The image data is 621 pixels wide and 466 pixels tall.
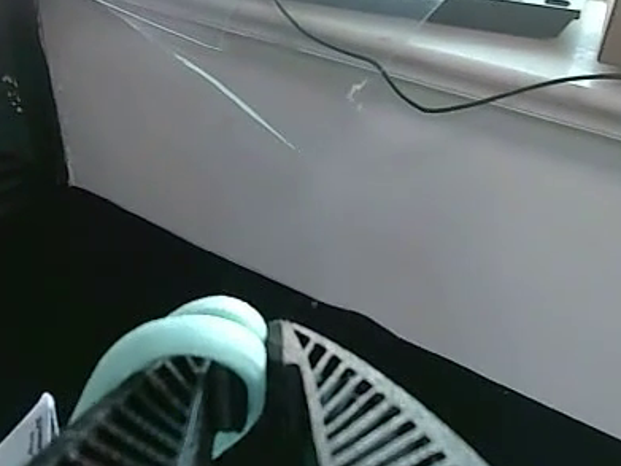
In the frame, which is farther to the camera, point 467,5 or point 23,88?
point 23,88

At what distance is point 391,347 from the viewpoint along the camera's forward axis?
63.1 centimetres

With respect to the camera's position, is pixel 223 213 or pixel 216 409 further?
pixel 223 213

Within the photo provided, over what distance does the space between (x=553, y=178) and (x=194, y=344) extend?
15.04 inches

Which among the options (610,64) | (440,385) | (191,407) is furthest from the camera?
(440,385)

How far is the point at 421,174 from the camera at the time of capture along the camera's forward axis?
0.51 m

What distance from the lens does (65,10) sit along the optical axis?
0.63m

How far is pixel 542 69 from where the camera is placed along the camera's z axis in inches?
16.94

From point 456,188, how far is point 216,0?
0.21m

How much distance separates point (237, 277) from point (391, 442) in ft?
1.99

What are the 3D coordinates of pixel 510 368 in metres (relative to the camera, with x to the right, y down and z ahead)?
(0.153, 0.103, 0.560)

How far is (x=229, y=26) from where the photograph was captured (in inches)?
19.77

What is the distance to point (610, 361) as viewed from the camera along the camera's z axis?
0.51m

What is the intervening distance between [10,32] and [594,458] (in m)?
0.61

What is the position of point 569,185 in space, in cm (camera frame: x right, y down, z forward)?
(16.2, -3.0, 45.5)

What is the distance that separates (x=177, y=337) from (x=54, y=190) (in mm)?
704

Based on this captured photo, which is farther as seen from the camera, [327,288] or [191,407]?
[327,288]

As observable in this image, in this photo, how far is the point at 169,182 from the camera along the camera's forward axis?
0.68m

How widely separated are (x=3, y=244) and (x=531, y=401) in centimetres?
52.5

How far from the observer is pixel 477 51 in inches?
17.68

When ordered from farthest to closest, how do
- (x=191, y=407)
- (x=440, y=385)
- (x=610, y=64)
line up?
(x=440, y=385) > (x=610, y=64) > (x=191, y=407)

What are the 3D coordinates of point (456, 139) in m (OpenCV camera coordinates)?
(0.097, -0.062, 0.478)

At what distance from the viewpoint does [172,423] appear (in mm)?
105
